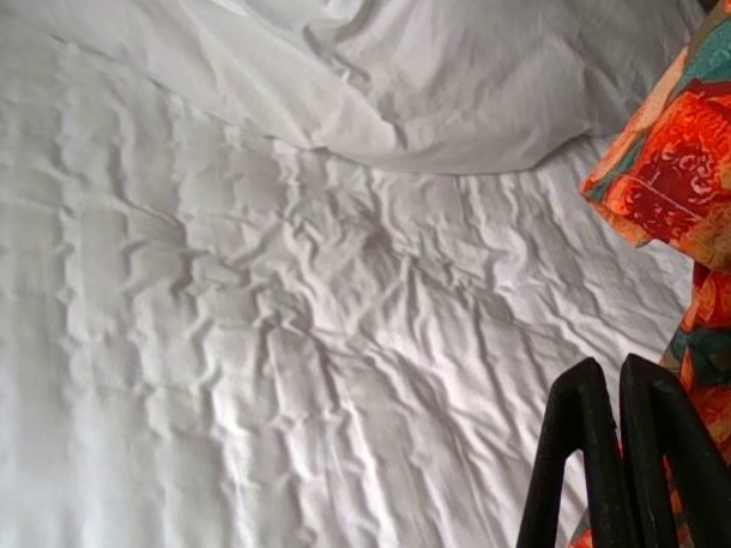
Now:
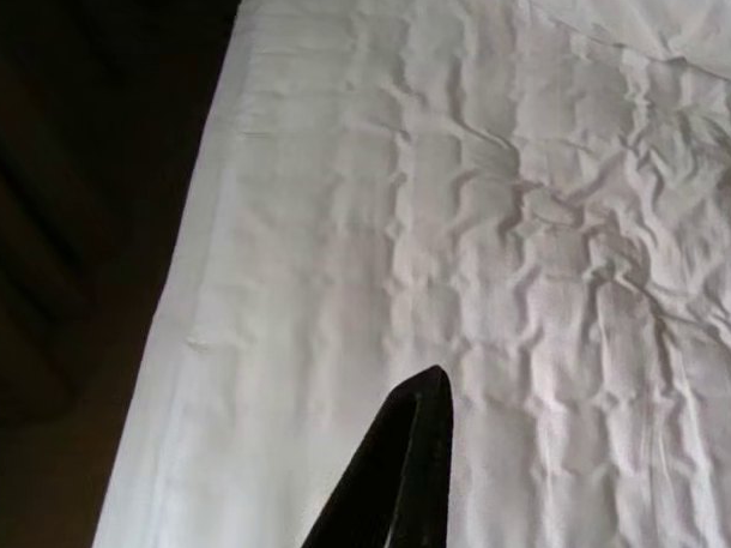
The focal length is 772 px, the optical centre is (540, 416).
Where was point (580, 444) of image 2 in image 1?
[263, 459]
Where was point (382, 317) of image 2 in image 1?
[61, 370]
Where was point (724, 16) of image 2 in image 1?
[354, 115]
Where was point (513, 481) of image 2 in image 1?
[205, 495]
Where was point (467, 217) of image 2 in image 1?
[140, 281]
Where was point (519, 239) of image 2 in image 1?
[192, 297]
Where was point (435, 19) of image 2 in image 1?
[90, 110]
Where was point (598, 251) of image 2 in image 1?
[265, 303]
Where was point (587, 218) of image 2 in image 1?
[253, 278]
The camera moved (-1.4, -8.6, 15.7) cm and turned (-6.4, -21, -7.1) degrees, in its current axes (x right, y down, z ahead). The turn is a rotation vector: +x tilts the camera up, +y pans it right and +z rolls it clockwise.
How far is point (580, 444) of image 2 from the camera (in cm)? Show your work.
Same point in image 1: (263, 459)
Lens distortion: small
Corrected for the turn = (263, 459) rotated by (6.4, 21, 7.1) degrees = (559, 356)
Parallax in y = 356 − 444 = -88 px
Pixels from centre = 356 − 416 = -60 px
Depth = (focal length × move down − pixels from centre × move ahead) ÷ parallax = (772 × (-8.6) − (-60) × 15.7) ÷ (-88) = (-6639.2 − (-942)) ÷ (-88) = -5697.2 ÷ (-88) = 64.7 cm
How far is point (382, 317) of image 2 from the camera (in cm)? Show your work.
Same point in image 1: (61, 370)
Lens distortion: small
Corrected for the turn = (61, 370) rotated by (6.4, 21, 7.1) degrees = (401, 258)
Parallax in y = 258 − 317 = -59 px
Pixels from centre = 258 − 416 = -158 px
Depth = (focal length × move down − pixels from centre × move ahead) ÷ parallax = (772 × (-8.6) − (-158) × 15.7) ÷ (-59) = (-6639.2 − (-2480.6)) ÷ (-59) = -4158.6 ÷ (-59) = 70.5 cm
